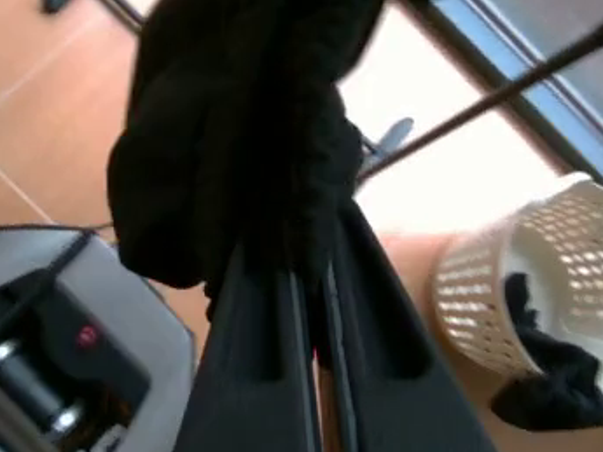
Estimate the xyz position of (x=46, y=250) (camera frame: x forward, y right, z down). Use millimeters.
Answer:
(862, -406, 39)

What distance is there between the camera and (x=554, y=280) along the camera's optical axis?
54.07 inches

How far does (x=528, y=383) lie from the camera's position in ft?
3.441

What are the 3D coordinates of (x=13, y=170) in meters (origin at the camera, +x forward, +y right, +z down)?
(1.104, -0.591, -0.114)

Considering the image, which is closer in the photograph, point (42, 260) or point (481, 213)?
point (42, 260)

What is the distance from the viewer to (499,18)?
54.73 inches

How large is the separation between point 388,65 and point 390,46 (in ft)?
0.159

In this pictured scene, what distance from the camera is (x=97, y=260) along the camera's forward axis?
0.887m

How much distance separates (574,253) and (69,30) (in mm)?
1216

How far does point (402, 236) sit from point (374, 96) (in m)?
0.337

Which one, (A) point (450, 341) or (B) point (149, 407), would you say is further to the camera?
(A) point (450, 341)

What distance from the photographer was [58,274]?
862 mm

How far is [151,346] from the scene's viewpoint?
35.43 inches

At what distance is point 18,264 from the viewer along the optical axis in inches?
33.43

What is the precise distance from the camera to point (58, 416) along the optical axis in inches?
34.76

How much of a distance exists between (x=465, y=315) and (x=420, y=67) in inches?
24.16

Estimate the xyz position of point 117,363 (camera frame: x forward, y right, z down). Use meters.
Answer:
(0.884, -0.297, 0.224)

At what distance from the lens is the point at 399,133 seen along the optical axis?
133.6cm

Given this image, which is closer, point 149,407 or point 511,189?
point 149,407

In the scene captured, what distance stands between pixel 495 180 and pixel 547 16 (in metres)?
0.385

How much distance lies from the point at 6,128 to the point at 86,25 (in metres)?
0.280
